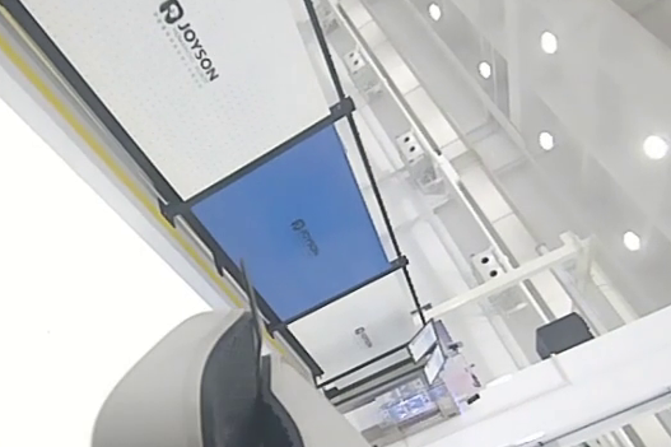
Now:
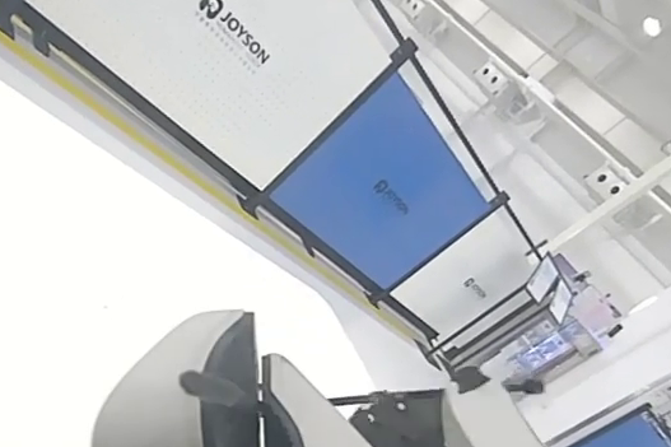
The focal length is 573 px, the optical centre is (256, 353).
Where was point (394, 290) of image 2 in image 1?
[291, 324]
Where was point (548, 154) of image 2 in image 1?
[445, 228]
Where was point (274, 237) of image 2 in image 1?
[188, 250]
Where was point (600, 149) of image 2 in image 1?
[487, 235]
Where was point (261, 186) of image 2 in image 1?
[184, 196]
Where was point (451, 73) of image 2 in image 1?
[377, 133]
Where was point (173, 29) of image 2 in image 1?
[129, 25]
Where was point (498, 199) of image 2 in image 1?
[398, 261]
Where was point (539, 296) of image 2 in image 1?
[417, 355]
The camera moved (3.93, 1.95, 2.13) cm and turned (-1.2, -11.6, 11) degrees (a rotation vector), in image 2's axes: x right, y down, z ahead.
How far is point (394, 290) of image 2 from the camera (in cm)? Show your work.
In image 1: (291, 324)
Lens distortion: small
Without the rotation = (291, 324) rotated by (1.2, 11.6, -11) degrees = (402, 293)
Parallax in x = 402 − 394 = 8 px, too small to triangulate
Depth ≈ 354.9 cm
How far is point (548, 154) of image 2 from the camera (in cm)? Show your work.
In image 1: (445, 228)
Lens distortion: small
Without the rotation = (445, 228) rotated by (1.2, 11.6, -11) degrees = (553, 155)
Parallax in x = 553 − 548 = 5 px, too small to triangulate
Depth ≈ 548.8 cm
